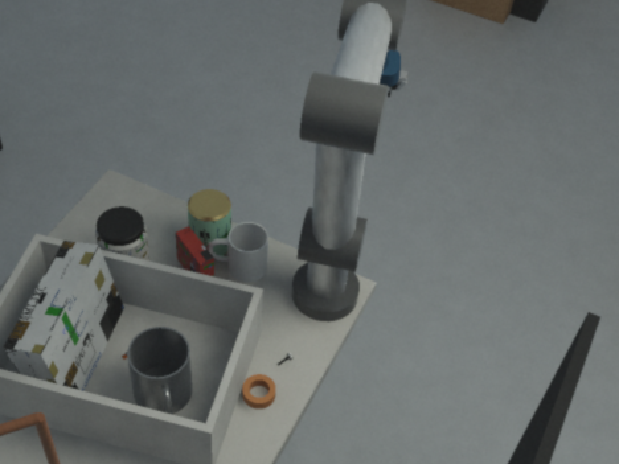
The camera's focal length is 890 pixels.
[request] From this vantage point, how far off is the mug @ (245,261)?
[reply] 1.49 metres.
[request] Estimate depth: the surface at (52,272).
[reply] 1.32 metres.
[request] Estimate how far from the lens the box @ (193,253) is.
[reply] 1.48 metres.
